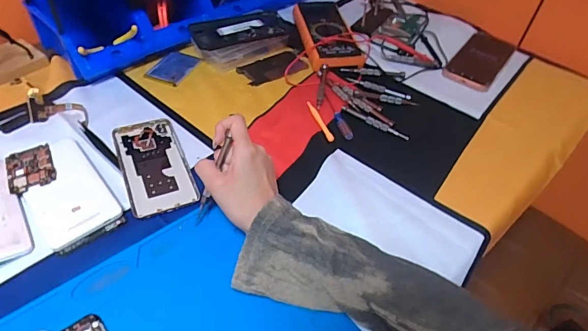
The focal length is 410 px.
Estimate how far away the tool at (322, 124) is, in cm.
57.1
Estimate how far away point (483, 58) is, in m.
0.702
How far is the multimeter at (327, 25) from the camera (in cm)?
70.5
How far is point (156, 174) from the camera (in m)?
0.497
